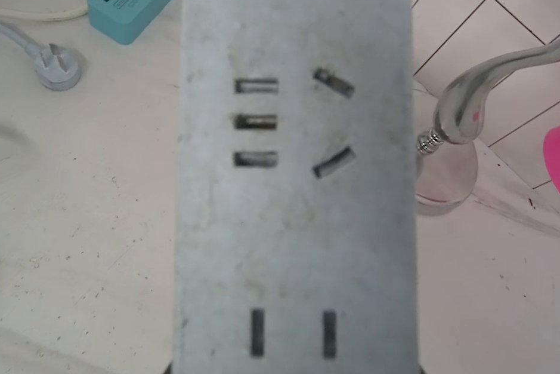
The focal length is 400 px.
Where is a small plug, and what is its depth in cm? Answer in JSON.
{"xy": [58, 66], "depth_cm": 37.4}
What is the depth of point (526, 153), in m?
0.50
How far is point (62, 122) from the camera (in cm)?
36.6
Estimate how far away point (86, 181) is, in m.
0.35
